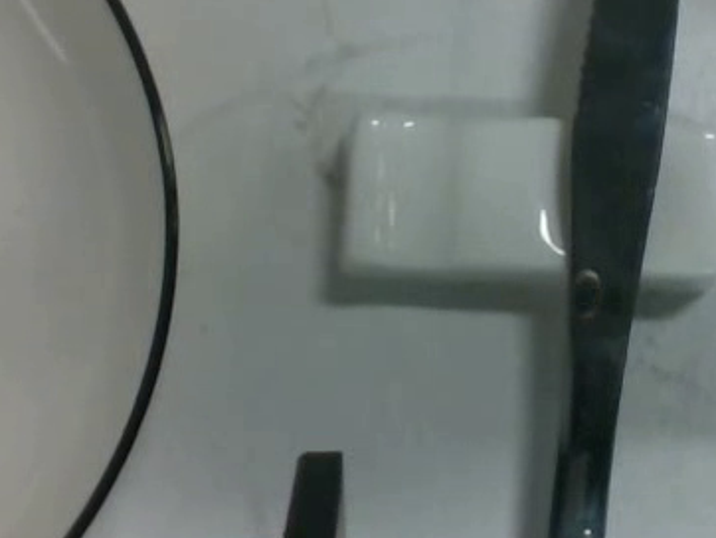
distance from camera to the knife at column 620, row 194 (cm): 23
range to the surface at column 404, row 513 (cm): 24
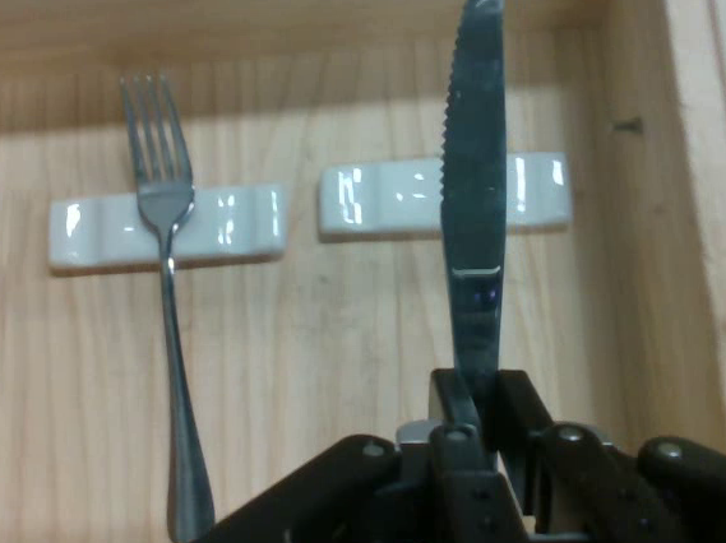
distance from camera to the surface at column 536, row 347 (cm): 33
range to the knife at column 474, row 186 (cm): 17
